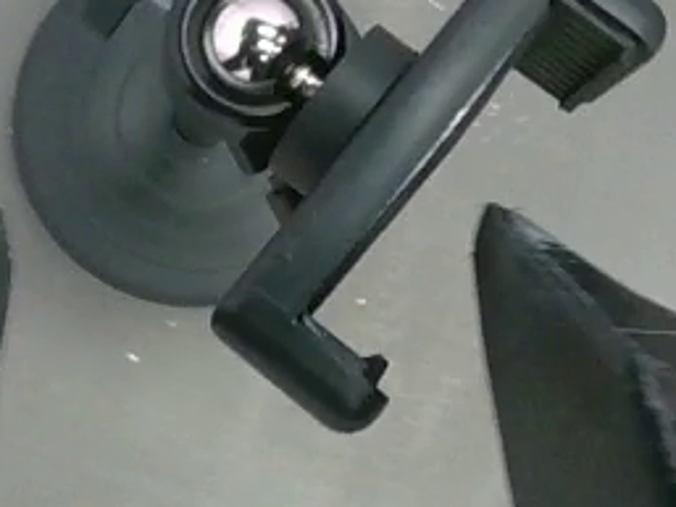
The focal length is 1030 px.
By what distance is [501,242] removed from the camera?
5.43 inches

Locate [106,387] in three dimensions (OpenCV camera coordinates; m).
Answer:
(-0.071, 0.041, 0.317)

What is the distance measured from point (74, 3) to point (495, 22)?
0.637 feet

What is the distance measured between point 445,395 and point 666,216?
3.69 inches

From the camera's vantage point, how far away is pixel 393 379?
33.5 centimetres

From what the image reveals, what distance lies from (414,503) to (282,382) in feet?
0.708

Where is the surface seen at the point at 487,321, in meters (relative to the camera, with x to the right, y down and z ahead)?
(0.020, 0.009, 0.147)

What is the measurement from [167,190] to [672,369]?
226mm

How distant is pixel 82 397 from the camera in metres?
0.316

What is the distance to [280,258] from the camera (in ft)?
0.436

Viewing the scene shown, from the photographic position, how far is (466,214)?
1.104 ft

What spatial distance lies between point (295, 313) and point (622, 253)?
237mm

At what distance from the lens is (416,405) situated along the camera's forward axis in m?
0.337

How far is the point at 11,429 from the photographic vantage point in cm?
31.2

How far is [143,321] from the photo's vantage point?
318 mm

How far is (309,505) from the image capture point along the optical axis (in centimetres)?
33.2

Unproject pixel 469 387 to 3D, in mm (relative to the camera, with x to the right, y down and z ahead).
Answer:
(41, 41, 340)

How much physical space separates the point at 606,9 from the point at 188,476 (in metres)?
0.227
